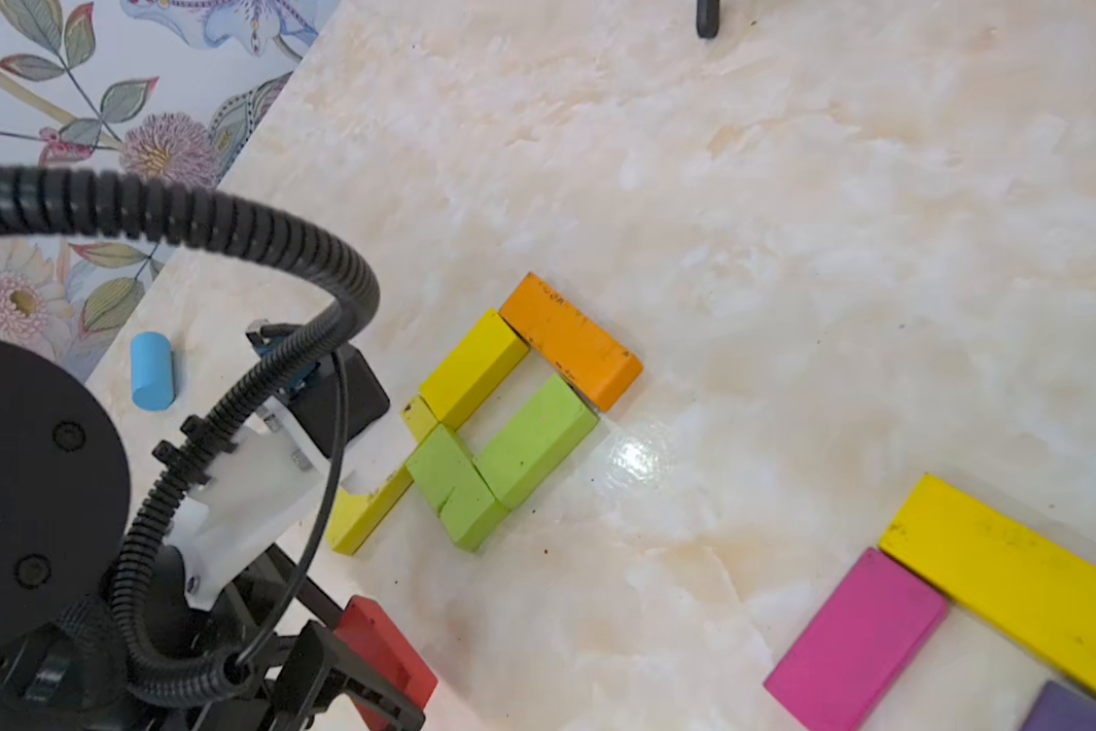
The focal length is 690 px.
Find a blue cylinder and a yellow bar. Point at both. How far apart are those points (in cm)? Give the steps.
Blue cylinder: pixel (151, 371), depth ≈ 54.7 cm
Yellow bar: pixel (1065, 610), depth ≈ 21.0 cm
Difference in the image plane ≈ 46.9 cm
Depth difference = 54.7 - 21.0 = 33.7 cm
Total distance = √(difference in the image plane² + depth difference²) = √(46.9² + 33.7²) = 57.8 cm
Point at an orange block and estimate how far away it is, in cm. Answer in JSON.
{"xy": [569, 338], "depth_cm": 35.0}
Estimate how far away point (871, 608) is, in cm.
23.7
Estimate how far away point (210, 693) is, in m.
0.192
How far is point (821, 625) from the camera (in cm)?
24.2
